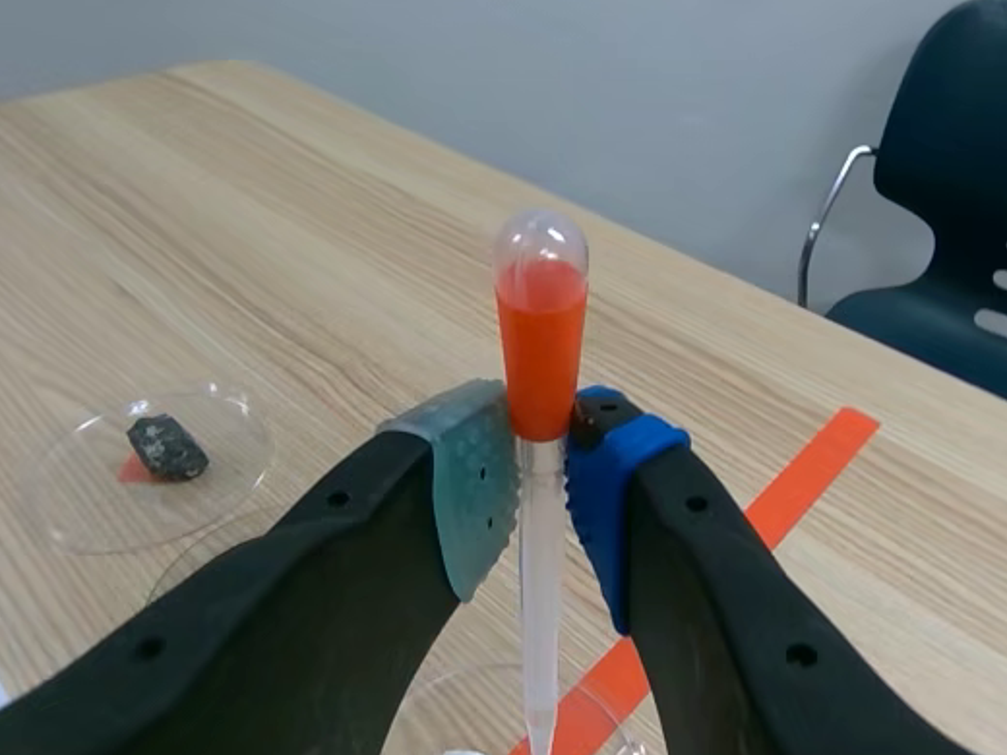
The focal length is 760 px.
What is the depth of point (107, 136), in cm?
55.2
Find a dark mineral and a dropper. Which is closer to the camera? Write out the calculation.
Dark mineral: at (167, 450), depth ≈ 30.1 cm
Dropper: at (543, 246), depth ≈ 8.0 cm
Depths: 8.0 < 30.1
Answer: dropper
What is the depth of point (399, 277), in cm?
43.3
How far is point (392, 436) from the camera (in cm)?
9.2
